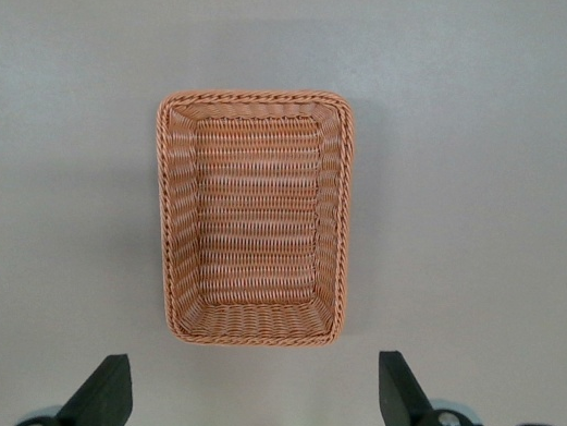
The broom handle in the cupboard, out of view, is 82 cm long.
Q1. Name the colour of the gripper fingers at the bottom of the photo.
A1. Black

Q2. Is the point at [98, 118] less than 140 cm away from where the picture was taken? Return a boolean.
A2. true

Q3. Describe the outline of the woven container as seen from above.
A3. Rectangle with rounded corners

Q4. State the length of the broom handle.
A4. 82 cm

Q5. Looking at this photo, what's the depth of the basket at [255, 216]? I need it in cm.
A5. 60.2

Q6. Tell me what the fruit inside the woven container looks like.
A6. There is no fruit in the woven container; it is empty.

